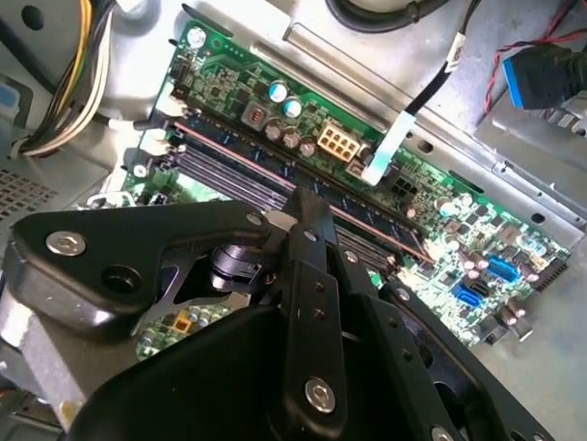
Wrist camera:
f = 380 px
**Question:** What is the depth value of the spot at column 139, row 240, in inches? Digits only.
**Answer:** 3.1

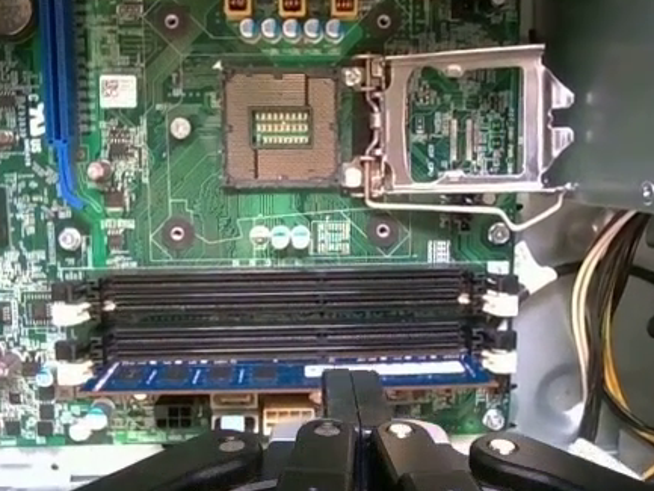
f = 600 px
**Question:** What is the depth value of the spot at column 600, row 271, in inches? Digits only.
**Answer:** 8.8

